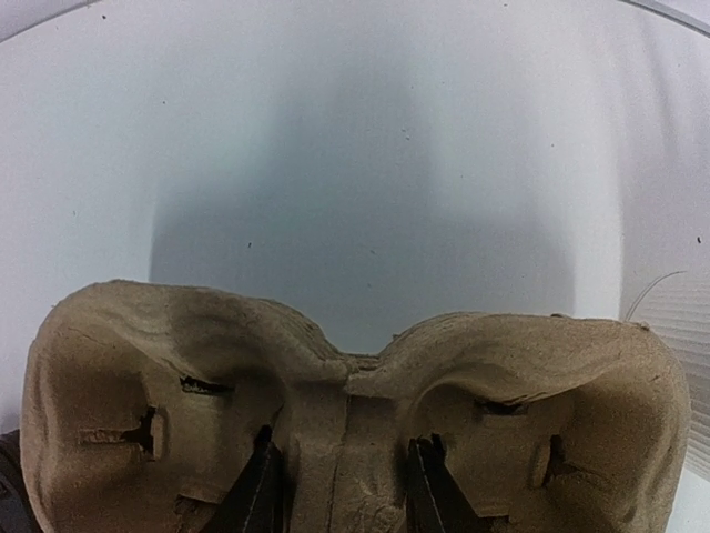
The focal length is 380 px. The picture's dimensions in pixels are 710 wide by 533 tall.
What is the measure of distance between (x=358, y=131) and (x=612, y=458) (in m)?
0.178

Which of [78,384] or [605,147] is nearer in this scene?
[78,384]

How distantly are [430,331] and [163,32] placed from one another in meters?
0.249

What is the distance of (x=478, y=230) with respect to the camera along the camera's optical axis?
0.178 m

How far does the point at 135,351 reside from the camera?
10.7cm

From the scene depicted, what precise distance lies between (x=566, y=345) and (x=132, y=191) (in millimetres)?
220

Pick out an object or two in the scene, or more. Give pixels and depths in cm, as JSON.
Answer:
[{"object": "top pulp cup carrier", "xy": [344, 389], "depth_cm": 8.4}]

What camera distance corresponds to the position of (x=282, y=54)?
0.192 m

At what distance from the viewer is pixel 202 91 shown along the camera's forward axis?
0.195 meters

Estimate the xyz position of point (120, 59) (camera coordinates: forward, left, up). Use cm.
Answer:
(20.2, 15.5, 14.2)

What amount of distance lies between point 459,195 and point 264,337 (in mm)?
130

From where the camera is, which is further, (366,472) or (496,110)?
(496,110)

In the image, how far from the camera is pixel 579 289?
0.172m

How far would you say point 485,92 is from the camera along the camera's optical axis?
0.182 metres

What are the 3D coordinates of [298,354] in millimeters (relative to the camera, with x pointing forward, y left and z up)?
(85, 11, -20)

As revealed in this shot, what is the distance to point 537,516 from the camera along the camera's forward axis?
0.103 metres

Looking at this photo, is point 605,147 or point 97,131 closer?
point 605,147

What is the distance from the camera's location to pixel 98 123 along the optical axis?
0.200 meters
